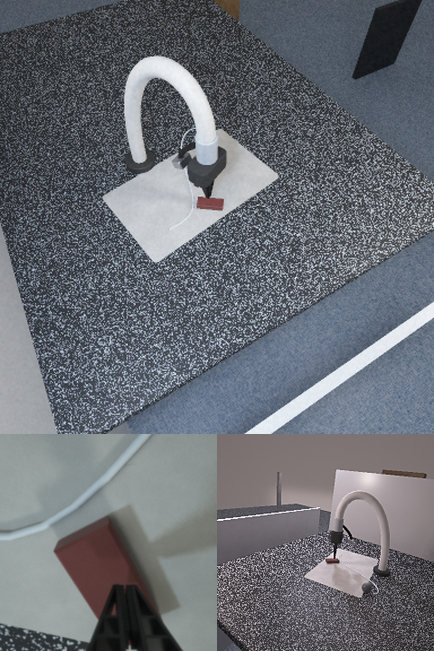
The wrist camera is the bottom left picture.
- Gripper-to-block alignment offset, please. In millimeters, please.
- left 12 millimeters / up 9 millimeters
